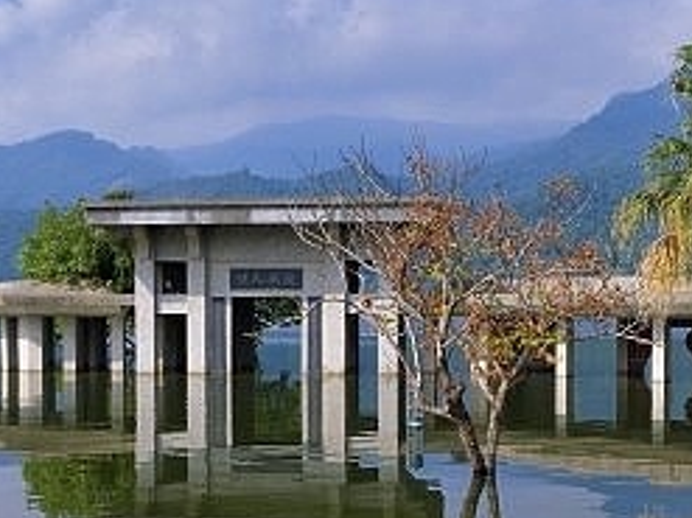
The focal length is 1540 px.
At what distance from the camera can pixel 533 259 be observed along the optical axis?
1996 cm

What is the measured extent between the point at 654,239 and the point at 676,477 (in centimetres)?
526

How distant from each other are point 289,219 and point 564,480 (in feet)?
63.1

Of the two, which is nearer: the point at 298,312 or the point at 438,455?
the point at 438,455

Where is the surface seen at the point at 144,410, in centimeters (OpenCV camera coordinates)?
(-399, 299, 3033)

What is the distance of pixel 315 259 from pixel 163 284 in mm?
4548

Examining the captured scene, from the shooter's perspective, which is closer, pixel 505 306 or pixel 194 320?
pixel 505 306

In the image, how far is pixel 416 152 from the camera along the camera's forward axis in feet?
72.1

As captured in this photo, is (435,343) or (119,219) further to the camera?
(119,219)

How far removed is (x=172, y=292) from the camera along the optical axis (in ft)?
134

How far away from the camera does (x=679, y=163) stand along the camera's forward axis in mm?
22802

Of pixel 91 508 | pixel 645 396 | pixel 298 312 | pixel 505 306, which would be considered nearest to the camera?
pixel 91 508

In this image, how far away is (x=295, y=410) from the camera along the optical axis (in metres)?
30.5

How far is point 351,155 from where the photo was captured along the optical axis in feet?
88.2

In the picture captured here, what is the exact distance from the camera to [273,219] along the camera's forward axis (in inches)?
1486

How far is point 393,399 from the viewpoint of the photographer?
32.8 m

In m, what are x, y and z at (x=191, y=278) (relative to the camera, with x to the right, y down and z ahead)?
(-3.94, 0.51, 39.40)

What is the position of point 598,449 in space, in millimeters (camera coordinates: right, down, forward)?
(3710, 2802, 22445)

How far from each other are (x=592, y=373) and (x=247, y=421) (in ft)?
72.5

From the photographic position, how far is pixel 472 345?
19.1 metres

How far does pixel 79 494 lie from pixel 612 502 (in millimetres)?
6006

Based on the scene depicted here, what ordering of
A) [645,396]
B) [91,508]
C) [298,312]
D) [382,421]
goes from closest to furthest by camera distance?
1. [91,508]
2. [382,421]
3. [645,396]
4. [298,312]

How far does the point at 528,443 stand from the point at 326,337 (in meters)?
16.1
